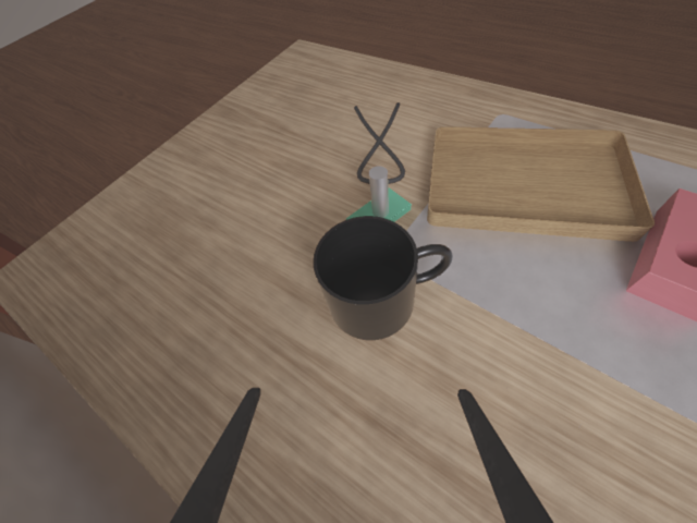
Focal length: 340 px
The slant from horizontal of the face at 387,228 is 89 degrees.
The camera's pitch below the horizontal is 57 degrees.
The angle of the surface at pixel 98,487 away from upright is 0 degrees.
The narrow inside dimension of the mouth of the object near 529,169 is 147 mm.
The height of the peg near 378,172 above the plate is 61 mm.
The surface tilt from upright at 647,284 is 0 degrees.
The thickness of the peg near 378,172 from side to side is 19 mm.
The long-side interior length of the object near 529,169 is 216 mm.
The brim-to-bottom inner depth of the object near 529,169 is 21 mm.
